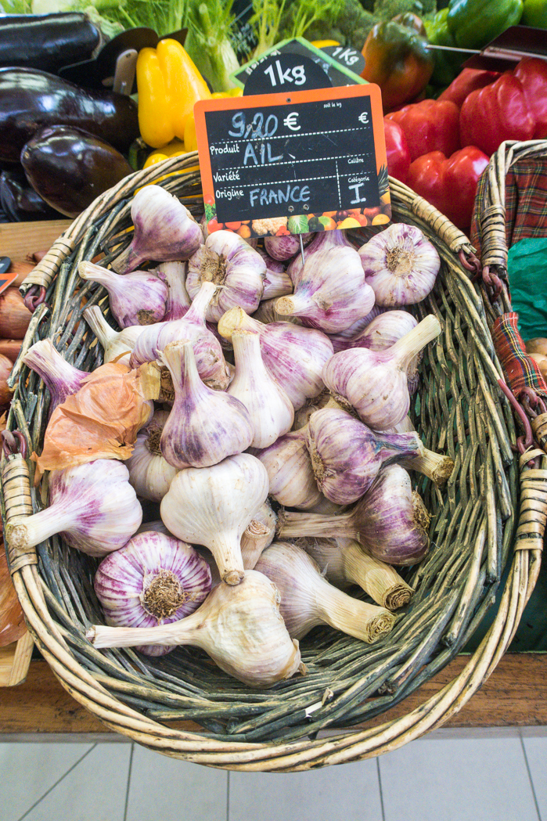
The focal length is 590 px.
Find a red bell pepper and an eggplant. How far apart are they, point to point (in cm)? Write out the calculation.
Red bell pepper: at (449, 181), depth ~ 47.6 cm
Eggplant: at (71, 167), depth ~ 48.2 cm
Gap across the image ~ 30.7 cm
Depth gap = 48.2 - 47.6 = 0.6 cm
Straight-line distance = sqrt(gap across the image**2 + depth gap**2) = sqrt(30.7**2 + 0.6**2) = 30.7 cm
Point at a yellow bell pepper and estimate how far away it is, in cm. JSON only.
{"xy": [167, 92], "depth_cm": 56.8}
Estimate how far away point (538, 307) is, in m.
0.470
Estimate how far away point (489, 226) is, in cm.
36.0
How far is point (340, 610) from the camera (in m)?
0.314
